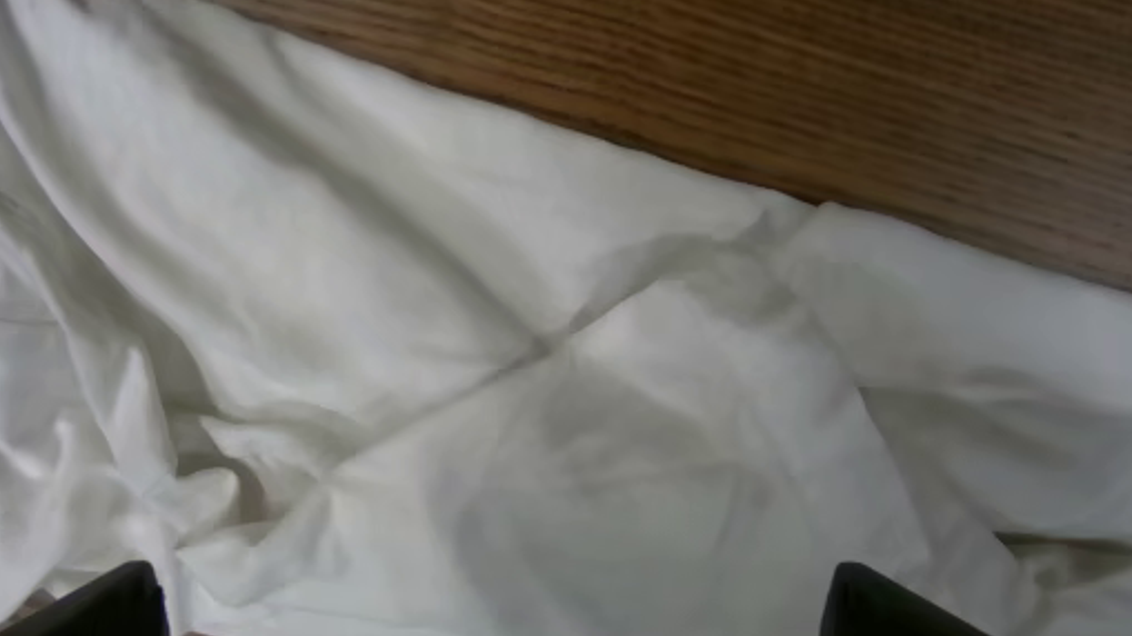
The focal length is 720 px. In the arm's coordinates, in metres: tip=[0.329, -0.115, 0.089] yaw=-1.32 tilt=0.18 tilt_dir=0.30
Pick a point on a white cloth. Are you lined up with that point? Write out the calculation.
White cloth: at (490, 394)
Going straight down, the gripper lands at: (499, 374)
Error right in the picture ≈ -0.002 m
Error up in the picture ≈ -0.005 m
Picture right, in the arm's axes = (cos(yaw), sin(yaw)) = (cos(-1.32), sin(-1.32)) = (0.248, -0.969)
Picture up, in the arm's axes = (-sin(yaw), cos(yaw)) = (0.969, 0.248)
Move = error right * picture right + error up * picture up = -0.002 * (0.248, -0.969) + (-0.005) * (0.969, 0.248) = (-0.005, 0.001) m
Goal = tip + move = (0.329, -0.115) + (-0.005, 0.001) = (0.324, -0.114) m
Length of the move = sqrt((-0.005)^2 + 0.001^2) = 0.005 m
Lined up (within 0.02 m)? 0.005 < 0.02, so yes
